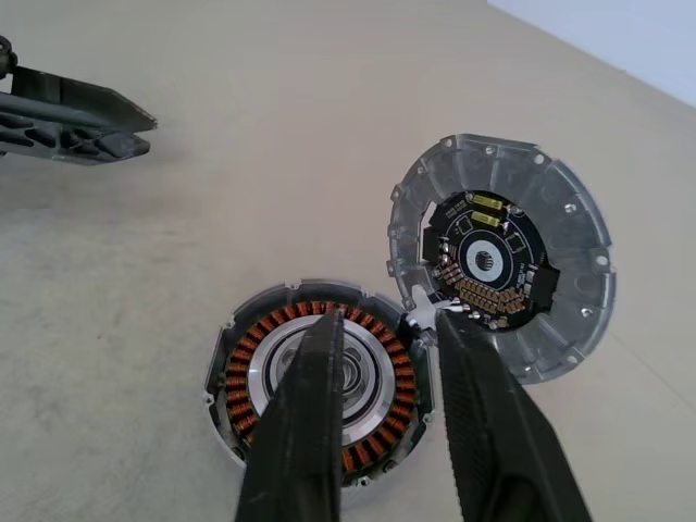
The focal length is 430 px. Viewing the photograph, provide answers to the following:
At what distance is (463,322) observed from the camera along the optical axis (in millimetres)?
94

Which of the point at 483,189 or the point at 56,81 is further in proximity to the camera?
the point at 56,81

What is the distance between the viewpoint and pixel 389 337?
169 mm

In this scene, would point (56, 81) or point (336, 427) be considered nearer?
point (336, 427)

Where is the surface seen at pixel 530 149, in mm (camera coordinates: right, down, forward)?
(55, -32, 125)

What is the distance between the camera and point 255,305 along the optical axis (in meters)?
0.175

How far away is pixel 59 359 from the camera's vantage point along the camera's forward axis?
184 mm

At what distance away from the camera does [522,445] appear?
63mm

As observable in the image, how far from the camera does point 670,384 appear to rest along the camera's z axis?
216 millimetres

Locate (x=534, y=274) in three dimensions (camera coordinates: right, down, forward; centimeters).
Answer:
(6.2, 0.5, 13.8)

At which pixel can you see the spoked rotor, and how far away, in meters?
(363, 369), 0.163 meters

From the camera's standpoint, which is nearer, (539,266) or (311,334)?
(311,334)

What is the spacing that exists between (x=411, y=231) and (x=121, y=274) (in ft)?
0.506

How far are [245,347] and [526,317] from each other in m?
0.103

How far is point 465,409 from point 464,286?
0.090 metres

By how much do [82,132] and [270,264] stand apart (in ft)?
0.371

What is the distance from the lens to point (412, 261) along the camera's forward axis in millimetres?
172

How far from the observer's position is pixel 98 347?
0.191m

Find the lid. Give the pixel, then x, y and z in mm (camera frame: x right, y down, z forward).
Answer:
(501, 255), at (54, -1, 145)
